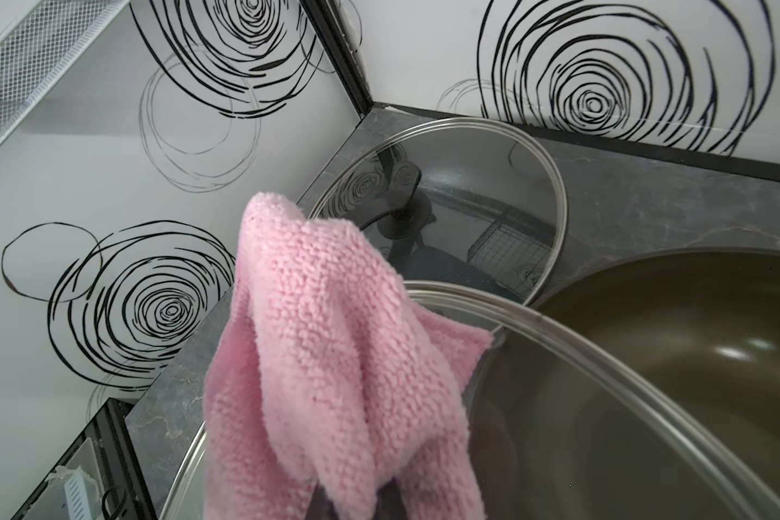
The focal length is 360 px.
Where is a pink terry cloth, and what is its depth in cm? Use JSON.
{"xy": [338, 376], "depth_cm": 8.2}
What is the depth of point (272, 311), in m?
0.088
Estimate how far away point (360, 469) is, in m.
0.076
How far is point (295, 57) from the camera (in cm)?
65.0
